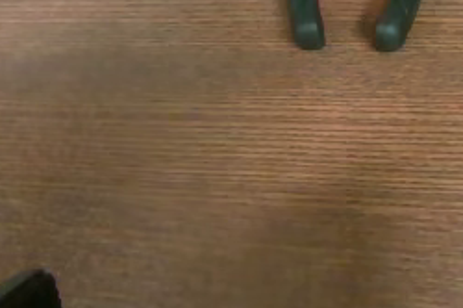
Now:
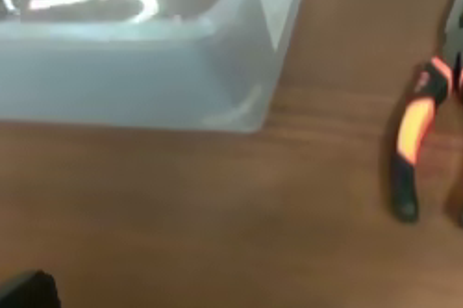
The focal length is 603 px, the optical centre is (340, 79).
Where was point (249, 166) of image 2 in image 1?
[115, 8]
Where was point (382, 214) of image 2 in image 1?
[280, 43]
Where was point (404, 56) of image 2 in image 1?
out of view
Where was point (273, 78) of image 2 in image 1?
out of view
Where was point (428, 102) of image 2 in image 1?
out of view
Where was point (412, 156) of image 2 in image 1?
out of view
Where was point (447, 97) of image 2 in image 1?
out of view
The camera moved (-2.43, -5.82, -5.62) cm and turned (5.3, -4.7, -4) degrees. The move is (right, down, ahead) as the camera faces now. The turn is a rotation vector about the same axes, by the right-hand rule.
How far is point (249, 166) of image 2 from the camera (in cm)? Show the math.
Same point in image 1: (115, 8)
Lens distortion: small
Corrected for the turn = (115, 8) rotated by (-5.3, 4.7, 4) degrees = (175, 52)
Shift in y = 52 - 166 = -114 px
Pixels from centre = 52 - 79 = -27 px
Depth = (focal length × move down - pixels from centre × move ahead) / shift = (603 × (-5.82) - (-27) × (-5.62)) / (-114) = (-3509.46 - 151.74) / (-114) = -3661.2 / (-114) = 32.1 cm
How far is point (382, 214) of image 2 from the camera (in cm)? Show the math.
Same point in image 1: (280, 43)
Lens distortion: small
Corrected for the turn = (280, 43) rotated by (-5.3, 4.7, 4) degrees = (330, 97)
Shift in y = 97 - 214 = -117 px
Pixels from centre = 97 - 79 = 18 px
Depth = (focal length × move down - pixels from centre × move ahead) / shift = (603 × (-5.82) - 18 × (-5.62)) / (-117) = (-3509.46 - (-101.16)) / (-117) = -3408.3 / (-117) = 29.1 cm
